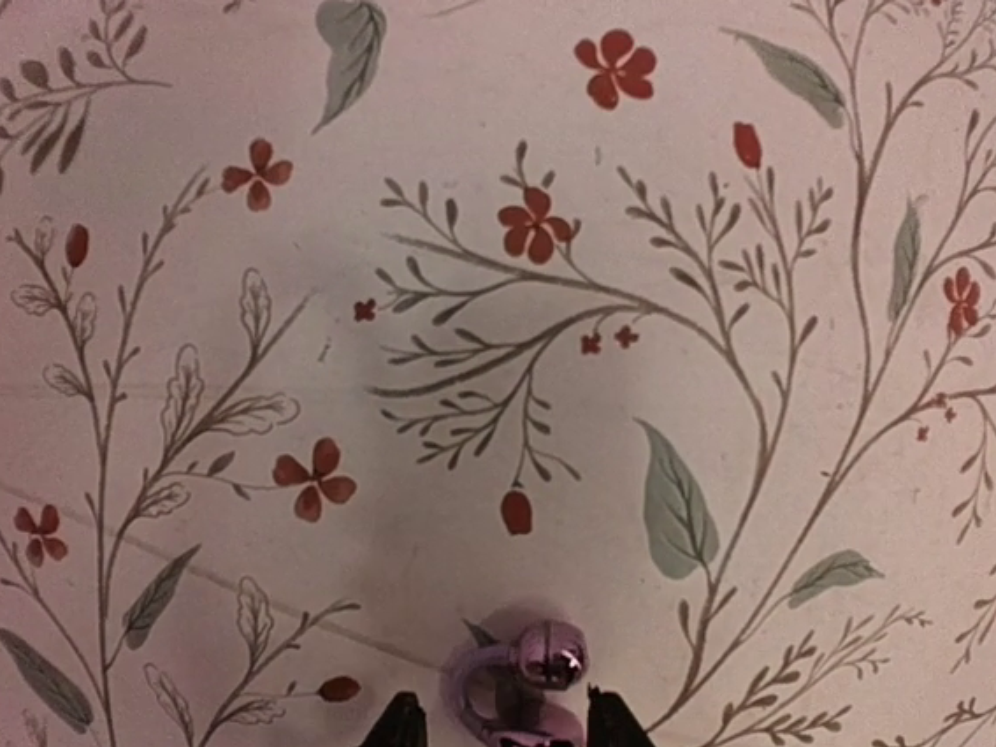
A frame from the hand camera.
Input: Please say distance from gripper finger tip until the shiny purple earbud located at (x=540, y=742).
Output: About 1.1 cm.
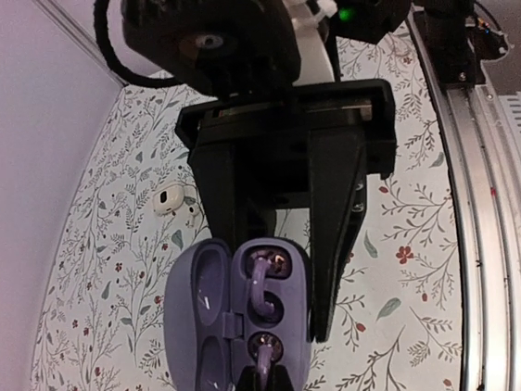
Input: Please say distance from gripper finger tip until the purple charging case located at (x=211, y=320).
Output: About 2.6 cm.
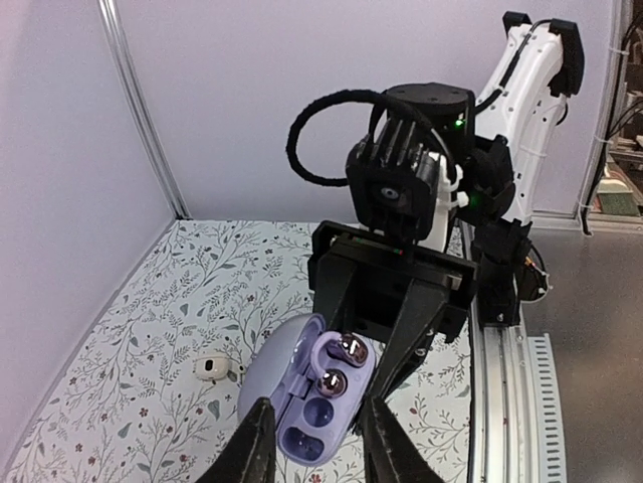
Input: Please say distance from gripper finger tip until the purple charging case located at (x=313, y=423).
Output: About 4.5 cm.
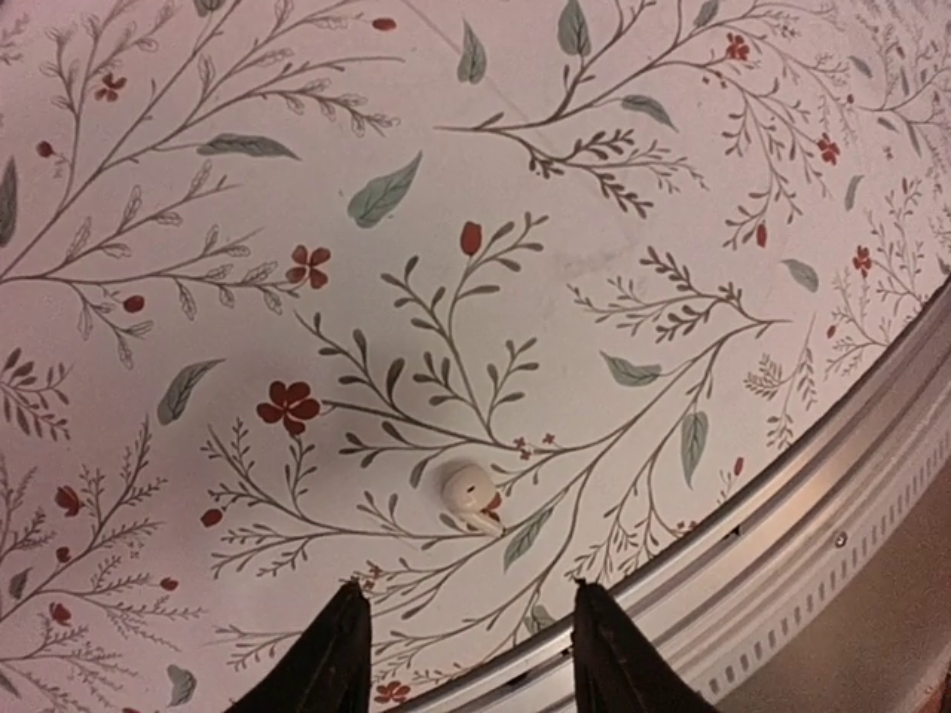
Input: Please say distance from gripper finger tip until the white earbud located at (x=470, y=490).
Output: About 7.6 cm.
